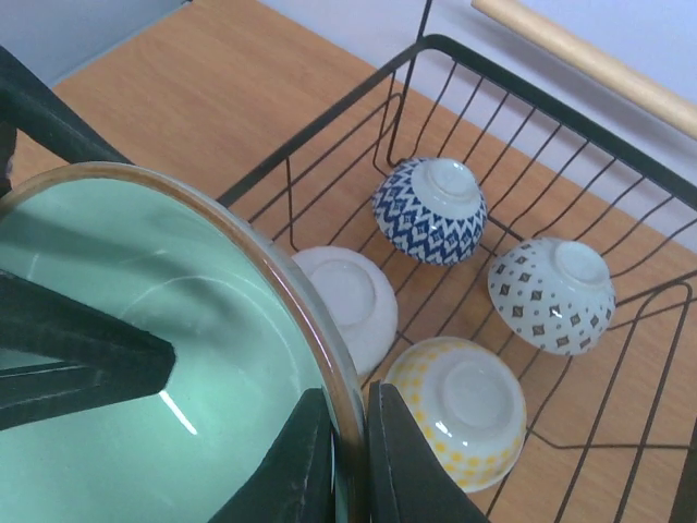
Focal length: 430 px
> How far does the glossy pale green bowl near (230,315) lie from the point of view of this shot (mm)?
Approximately 129 millimeters
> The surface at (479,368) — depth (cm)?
Approximately 31.8 centimeters
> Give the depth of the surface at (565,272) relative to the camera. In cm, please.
Approximately 35.5 centimeters
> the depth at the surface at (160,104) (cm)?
Approximately 48.2 centimeters
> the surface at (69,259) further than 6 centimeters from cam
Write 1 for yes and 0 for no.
1
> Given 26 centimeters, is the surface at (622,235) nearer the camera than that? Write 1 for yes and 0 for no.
0
